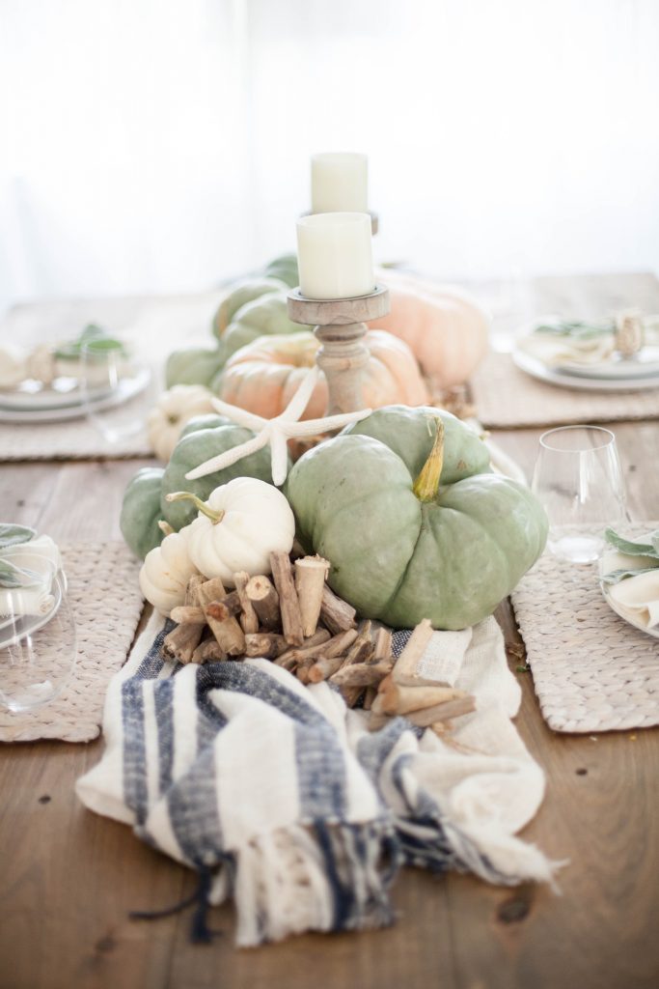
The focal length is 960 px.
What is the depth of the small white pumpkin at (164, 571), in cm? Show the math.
Endpoints: (189, 526), (157, 610)
Real size ≈ 11.5 cm
Apparent size = √((189 - 157)² + (610 - 526)²) = 90 px
Depth = focal length × real size / apparent size = 960 × 11.5 / 90 = 122.7 cm
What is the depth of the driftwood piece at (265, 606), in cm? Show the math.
Endpoints: (253, 576), (278, 630)
Real size ≈ 6.9 cm
Apparent size = √((278 - 253)² + (630 - 576)²) = 60 px
Depth = focal length × real size / apparent size = 960 × 6.9 / 60 = 110.4 cm
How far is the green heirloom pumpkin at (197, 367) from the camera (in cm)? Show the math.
Endpoints: (164, 366), (223, 366)
Real size ≈ 12.0 cm
Apparent size = 223 - 164 = 59 px
Depth = focal length × real size / apparent size = 960 × 12.0 / 59 = 195.3 cm
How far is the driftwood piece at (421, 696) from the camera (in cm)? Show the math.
Endpoints: (375, 697), (472, 697)
Real size ≈ 10.4 cm
Apparent size = 472 - 375 = 97 px
Depth = focal length × real size / apparent size = 960 × 10.4 / 97 = 102.9 cm
